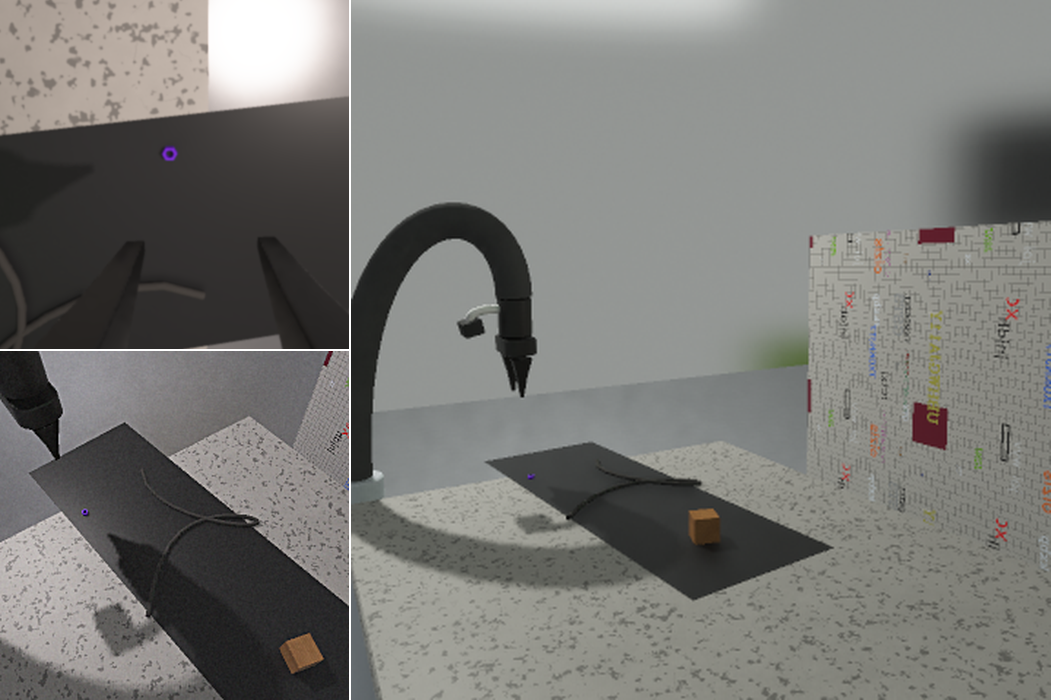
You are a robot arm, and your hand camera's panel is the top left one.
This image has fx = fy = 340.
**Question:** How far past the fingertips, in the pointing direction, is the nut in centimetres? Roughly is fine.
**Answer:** 14 centimetres

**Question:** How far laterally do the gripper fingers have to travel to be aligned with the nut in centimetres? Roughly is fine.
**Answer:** 2 centimetres to the left

